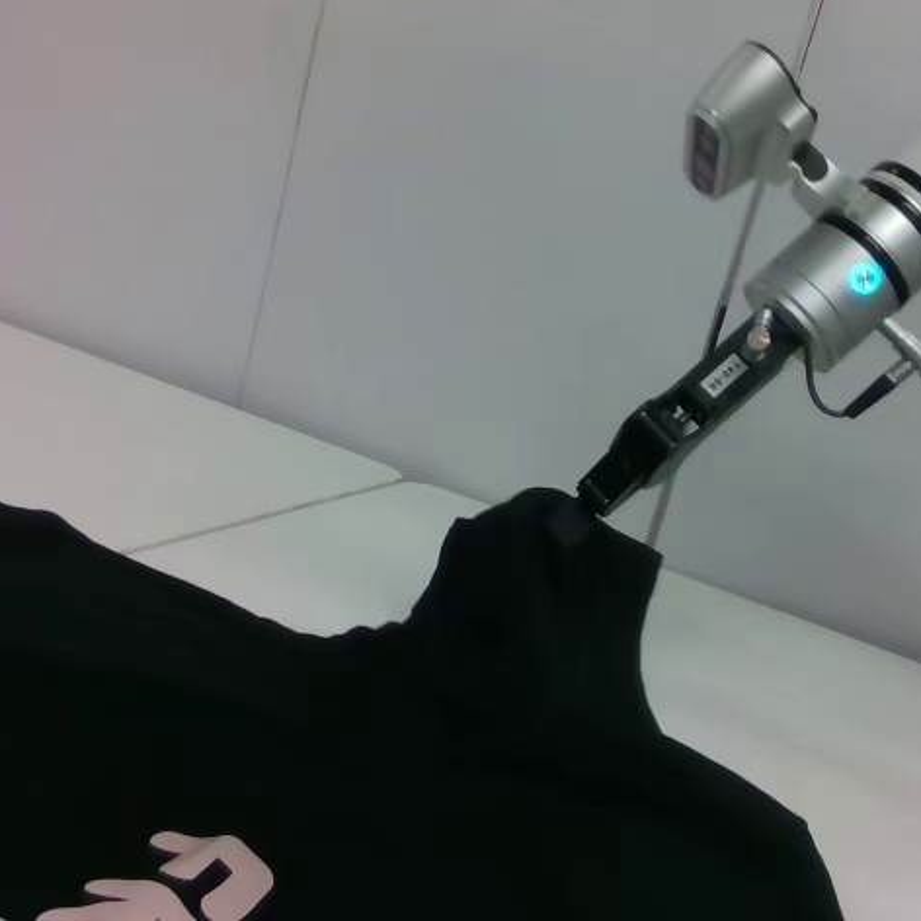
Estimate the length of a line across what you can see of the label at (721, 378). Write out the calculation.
True size ≈ 2.2 cm
Opposite edges: (706, 392), (741, 361)
Size in pixels = √((741 − 706)² + (392 − 361)²) = 47 px
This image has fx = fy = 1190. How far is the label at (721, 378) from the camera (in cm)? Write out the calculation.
Distance = focal length × true size ÷ size in pixels = 1190 × 2.2 ÷ 47 = 55.7 cm
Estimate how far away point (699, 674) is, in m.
0.689
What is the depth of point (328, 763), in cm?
46.6
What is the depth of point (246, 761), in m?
0.453
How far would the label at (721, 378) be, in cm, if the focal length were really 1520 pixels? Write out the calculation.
Distance = focal length × true size ÷ size in pixels = 1520 × 2.2 ÷ 47 = 71.1 cm
